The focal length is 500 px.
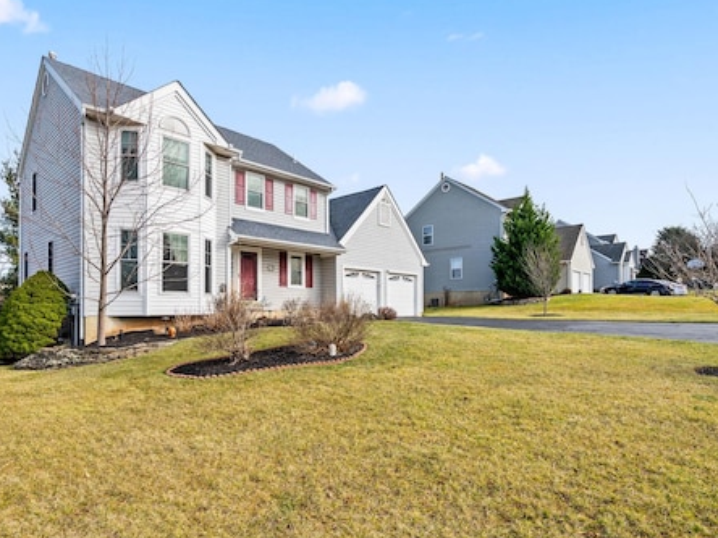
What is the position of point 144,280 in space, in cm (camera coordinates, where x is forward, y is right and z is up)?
(1529, -657, -32)

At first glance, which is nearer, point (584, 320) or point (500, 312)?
point (584, 320)

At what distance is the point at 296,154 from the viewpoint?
24.0 meters

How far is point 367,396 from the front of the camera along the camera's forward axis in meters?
7.47

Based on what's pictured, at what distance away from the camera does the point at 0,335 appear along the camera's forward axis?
1306 centimetres

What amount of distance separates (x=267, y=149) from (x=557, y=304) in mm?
20337

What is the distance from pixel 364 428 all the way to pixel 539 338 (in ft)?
26.6

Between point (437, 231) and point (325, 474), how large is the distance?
33.5m

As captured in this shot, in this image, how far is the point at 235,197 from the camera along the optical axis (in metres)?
19.1

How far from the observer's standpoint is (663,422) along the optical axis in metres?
6.19

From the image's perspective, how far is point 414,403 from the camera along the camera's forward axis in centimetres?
711

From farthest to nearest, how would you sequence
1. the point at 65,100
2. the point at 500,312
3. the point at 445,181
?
the point at 445,181
the point at 500,312
the point at 65,100

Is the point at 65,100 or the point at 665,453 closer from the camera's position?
the point at 665,453

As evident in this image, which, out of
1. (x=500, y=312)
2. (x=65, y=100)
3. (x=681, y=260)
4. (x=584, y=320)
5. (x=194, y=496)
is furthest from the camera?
(x=500, y=312)

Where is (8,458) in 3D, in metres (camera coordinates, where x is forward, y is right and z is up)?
(5.63, -3.88, -2.09)

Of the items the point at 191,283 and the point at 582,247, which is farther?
the point at 582,247

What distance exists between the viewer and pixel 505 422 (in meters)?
6.30

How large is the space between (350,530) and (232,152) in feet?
52.1

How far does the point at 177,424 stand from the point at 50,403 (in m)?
2.81

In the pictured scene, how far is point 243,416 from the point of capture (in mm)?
6858

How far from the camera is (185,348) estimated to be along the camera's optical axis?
40.1 feet

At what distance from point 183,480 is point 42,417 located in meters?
3.51

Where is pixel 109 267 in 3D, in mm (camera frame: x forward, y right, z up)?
(13850, -6951, 65)
